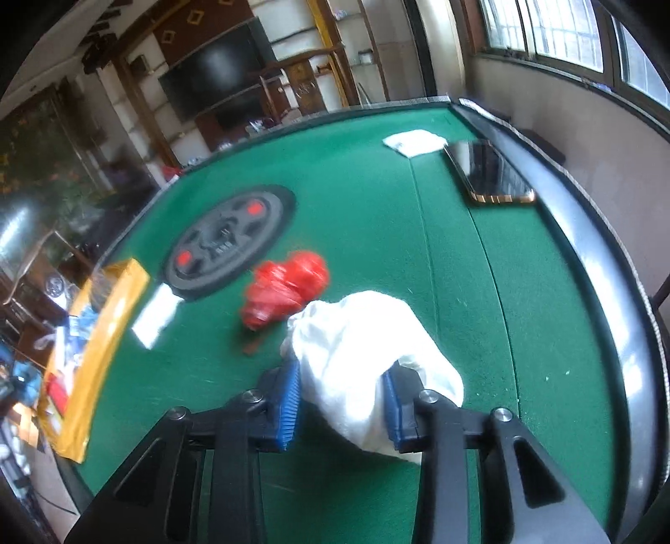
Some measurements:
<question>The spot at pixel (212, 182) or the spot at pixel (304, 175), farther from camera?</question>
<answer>The spot at pixel (212, 182).</answer>
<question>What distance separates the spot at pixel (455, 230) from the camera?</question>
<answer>23.2 centimetres.</answer>
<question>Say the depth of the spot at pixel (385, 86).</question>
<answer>164.6 centimetres.</answer>
